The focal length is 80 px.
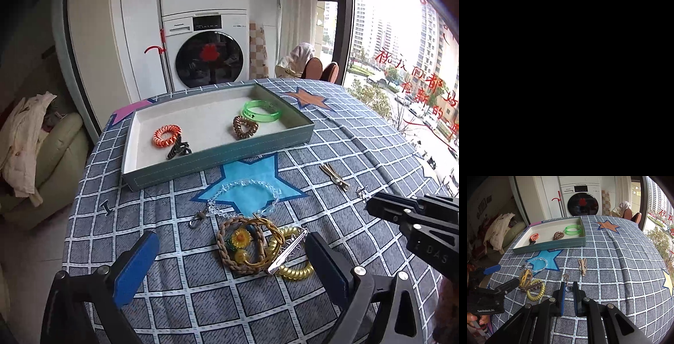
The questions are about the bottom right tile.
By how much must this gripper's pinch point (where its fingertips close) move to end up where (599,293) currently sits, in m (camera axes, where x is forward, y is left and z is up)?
(0.020, -0.064, -0.024)

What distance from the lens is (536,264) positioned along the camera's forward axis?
0.232 m

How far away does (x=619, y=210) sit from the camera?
0.649 metres

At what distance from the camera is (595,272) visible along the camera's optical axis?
0.184 metres

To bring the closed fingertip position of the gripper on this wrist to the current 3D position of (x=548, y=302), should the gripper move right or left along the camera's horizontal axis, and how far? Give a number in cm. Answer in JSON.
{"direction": "left", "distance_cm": 2.2}

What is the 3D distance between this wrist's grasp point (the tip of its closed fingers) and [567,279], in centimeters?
5.3

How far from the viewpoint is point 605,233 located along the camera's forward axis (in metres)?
0.286

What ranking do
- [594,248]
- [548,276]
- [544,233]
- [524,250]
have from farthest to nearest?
[544,233]
[524,250]
[594,248]
[548,276]

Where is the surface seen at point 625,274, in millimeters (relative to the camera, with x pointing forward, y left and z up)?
(159, -143, -26)

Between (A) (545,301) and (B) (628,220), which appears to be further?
(B) (628,220)

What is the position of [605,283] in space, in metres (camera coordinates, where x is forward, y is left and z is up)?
(0.162, -0.084, -0.043)

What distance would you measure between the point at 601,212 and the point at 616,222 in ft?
3.179

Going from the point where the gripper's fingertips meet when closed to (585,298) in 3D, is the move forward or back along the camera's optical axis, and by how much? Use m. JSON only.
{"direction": "back", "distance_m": 0.046}

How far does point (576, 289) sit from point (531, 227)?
0.449 m

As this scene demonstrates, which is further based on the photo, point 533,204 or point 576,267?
point 533,204

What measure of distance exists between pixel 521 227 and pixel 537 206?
1.269 ft

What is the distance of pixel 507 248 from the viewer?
0.899m

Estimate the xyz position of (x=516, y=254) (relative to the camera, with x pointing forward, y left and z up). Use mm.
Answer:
(287, 220, 41)

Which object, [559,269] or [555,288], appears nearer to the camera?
[555,288]

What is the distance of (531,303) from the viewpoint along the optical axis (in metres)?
0.155

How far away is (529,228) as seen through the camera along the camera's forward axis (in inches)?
15.35

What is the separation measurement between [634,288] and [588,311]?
0.502ft

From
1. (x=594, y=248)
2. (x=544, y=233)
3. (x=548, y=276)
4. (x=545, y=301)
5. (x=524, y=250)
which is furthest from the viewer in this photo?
(x=544, y=233)

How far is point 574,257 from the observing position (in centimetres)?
22.3

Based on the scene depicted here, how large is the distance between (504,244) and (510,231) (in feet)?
0.697

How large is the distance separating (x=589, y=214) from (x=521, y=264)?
4.174 ft

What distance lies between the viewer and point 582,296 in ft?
0.286
